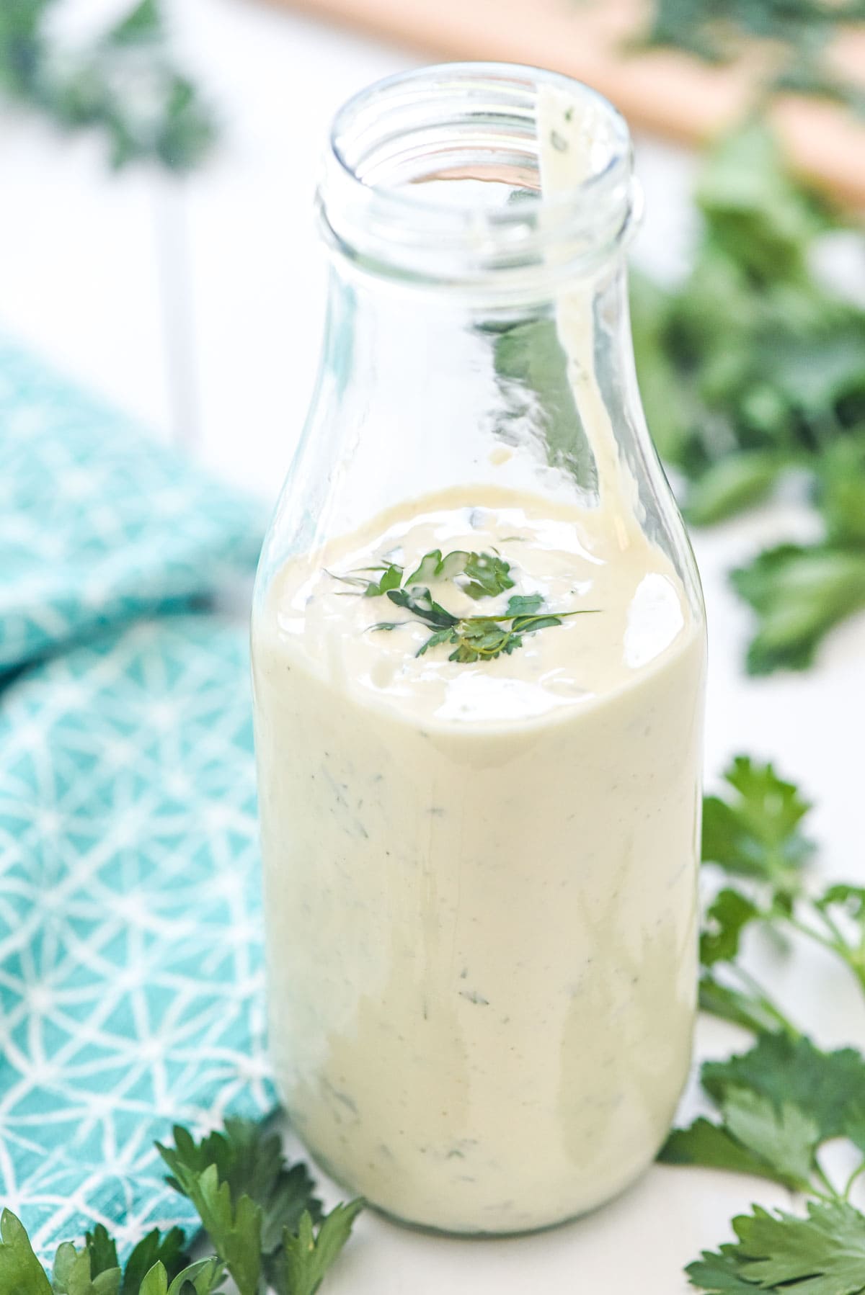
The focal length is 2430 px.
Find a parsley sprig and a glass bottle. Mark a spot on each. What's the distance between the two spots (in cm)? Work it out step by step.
Parsley sprig: at (450, 624), depth ≈ 34.1 cm
Glass bottle: at (480, 698), depth ≈ 33.3 cm
Difference in the image plane ≈ 1.1 cm
Depth difference = 34.1 − 33.3 = 0.8 cm
Total distance = √(difference in the image plane² + depth difference²) = √(1.1² + 0.8²) = 1.4 cm
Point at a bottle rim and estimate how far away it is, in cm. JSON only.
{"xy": [462, 150], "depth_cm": 34.6}
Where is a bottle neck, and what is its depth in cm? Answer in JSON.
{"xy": [481, 394], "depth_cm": 33.8}
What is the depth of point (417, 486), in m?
0.352
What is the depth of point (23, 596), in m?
0.473
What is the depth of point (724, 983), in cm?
42.6
